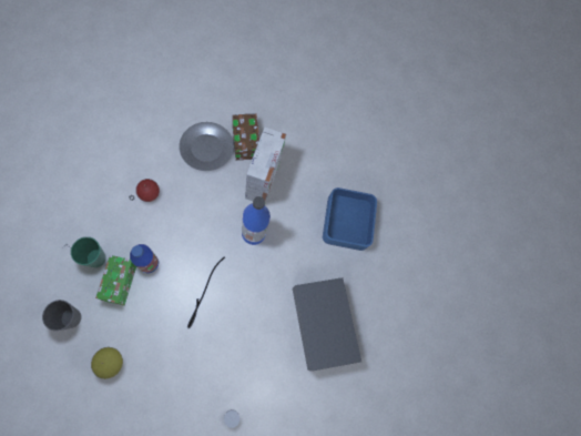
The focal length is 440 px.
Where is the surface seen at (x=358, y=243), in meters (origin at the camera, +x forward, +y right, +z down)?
(1.405, 0.213, 0.080)

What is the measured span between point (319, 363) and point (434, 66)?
3.743 feet

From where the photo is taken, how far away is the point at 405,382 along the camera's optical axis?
130.1 cm

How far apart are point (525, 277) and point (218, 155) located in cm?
105.0

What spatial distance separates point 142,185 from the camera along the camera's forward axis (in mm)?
1306

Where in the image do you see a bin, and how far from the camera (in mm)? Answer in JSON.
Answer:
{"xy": [349, 219], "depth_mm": 1425}

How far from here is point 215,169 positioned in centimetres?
140.5

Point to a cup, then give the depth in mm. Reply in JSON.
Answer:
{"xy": [88, 252], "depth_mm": 1277}

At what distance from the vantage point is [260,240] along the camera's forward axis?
1.322 meters

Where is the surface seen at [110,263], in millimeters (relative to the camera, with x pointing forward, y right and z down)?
(1220, -515, 130)

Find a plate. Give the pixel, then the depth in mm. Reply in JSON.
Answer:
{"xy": [206, 146], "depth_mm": 1437}

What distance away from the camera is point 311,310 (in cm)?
126.0

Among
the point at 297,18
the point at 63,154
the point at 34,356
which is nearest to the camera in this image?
the point at 34,356

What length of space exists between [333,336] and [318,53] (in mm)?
999

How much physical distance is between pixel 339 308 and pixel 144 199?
66.9cm

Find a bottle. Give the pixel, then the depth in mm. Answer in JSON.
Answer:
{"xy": [144, 259], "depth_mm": 1174}

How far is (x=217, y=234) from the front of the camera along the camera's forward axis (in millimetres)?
1359

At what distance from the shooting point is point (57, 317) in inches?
47.20

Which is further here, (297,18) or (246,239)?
(297,18)

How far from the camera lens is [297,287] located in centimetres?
127.4
